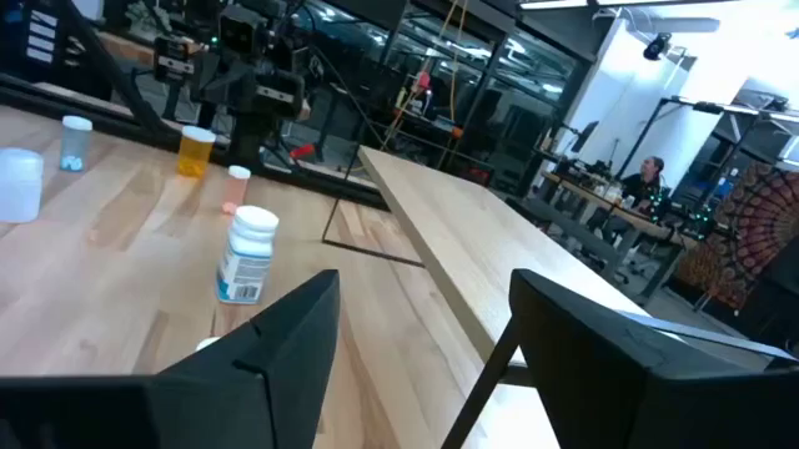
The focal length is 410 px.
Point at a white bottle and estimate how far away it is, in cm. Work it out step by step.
Location: (242, 270)
Opposite edges: (233, 302), (260, 208)
Size in the image = sqrt((260 - 233)^2 + (302 - 208)^2) = 98 px
Actual size: about 9.0 cm
Depth = focal length * actual size / size in the image = 410 * 9.0 / 98 = 37.7 cm
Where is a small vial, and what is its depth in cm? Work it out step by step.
Location: (240, 173)
Opposite edges: (231, 214), (240, 166)
Size in the image = sqrt((240 - 231)^2 + (214 - 166)^2) = 49 px
Actual size: about 6.7 cm
Depth = focal length * actual size / size in the image = 410 * 6.7 / 49 = 56.1 cm
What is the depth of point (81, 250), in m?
0.37
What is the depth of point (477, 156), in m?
4.24
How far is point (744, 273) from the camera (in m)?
3.37
